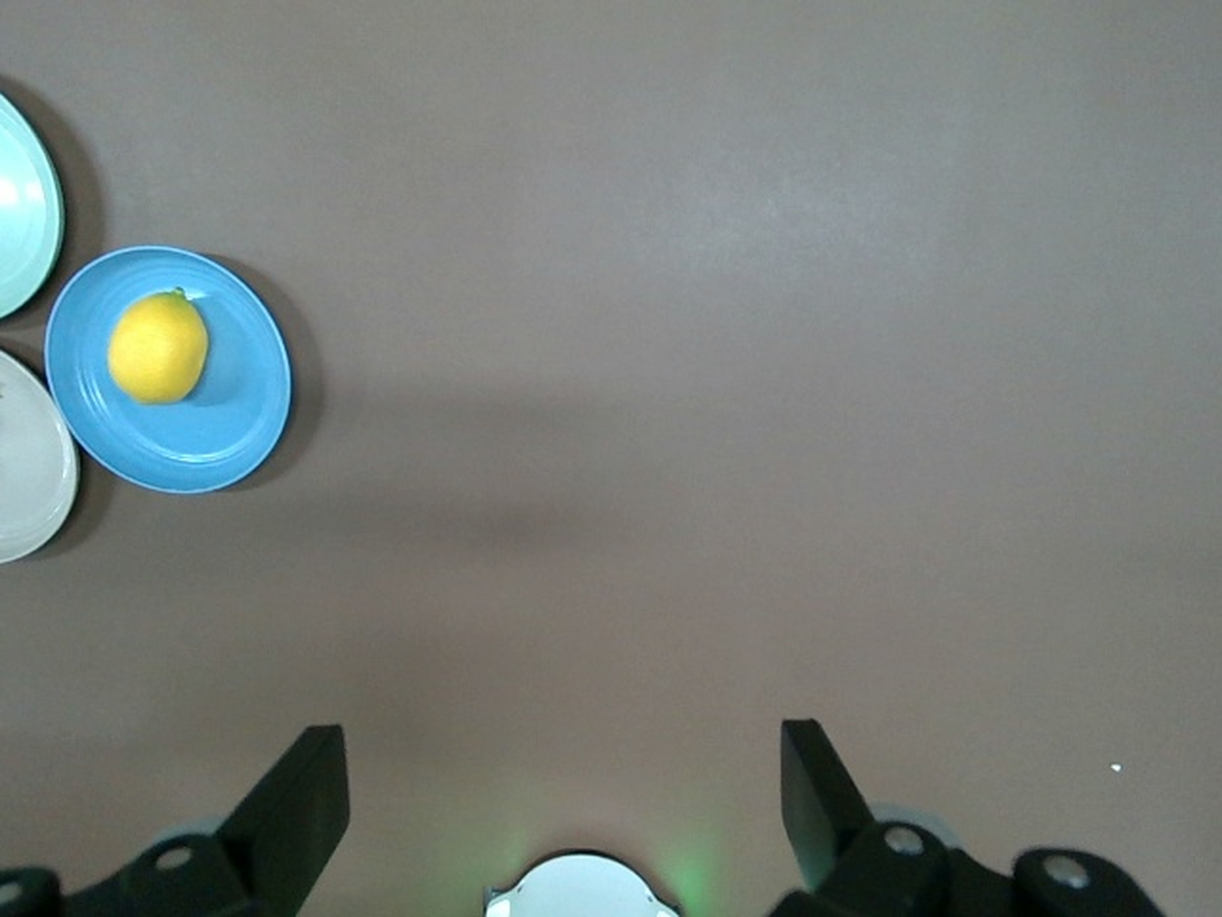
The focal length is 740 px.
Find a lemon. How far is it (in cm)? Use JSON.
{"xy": [159, 339], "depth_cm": 54.0}
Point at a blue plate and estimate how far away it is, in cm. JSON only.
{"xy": [197, 444], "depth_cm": 60.8}
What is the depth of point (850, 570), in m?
0.628
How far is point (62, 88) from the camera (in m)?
0.558
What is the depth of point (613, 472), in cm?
61.5
